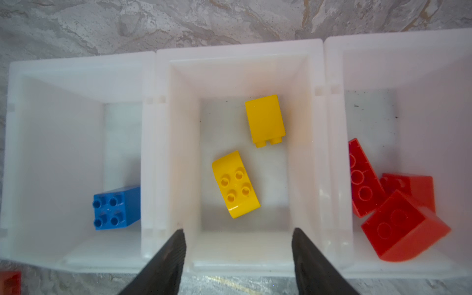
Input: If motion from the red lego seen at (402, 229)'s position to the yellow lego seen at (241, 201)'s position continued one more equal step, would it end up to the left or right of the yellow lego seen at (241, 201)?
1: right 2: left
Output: 2: left
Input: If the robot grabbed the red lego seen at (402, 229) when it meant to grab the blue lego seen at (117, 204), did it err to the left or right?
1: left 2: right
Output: 2: right
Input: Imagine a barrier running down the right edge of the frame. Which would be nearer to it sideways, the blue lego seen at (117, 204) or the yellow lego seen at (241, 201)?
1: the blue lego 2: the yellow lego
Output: 2: the yellow lego
